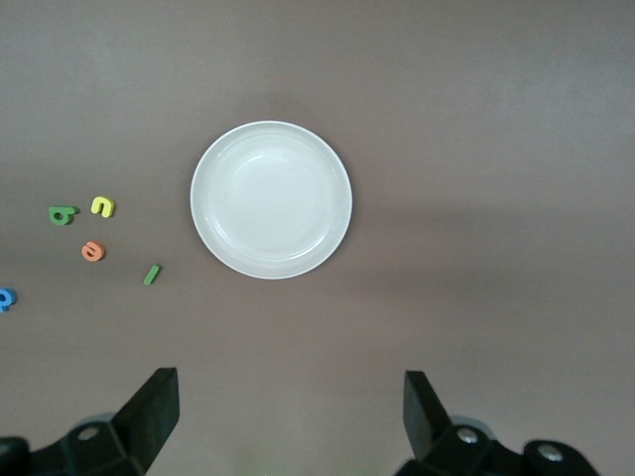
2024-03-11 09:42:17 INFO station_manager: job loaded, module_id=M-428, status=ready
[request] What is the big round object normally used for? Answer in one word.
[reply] Eating
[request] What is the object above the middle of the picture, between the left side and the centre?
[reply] A white plate
[request] How far into the scene is point (x=212, y=325), counting from the camera? (Unit: centimeters)
[reply] 54.5cm.
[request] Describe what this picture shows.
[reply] A plain white plate and a few small colourful letter-like pieces lie on a grey-brown surface, with two black gripper fingers at the bottom.
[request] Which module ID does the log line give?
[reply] The module ID is M-428.
[request] From where the camera sits, does point (x=323, y=164) lie nearer than point (x=575, y=299)? Yes or no?
[reply] Yes.
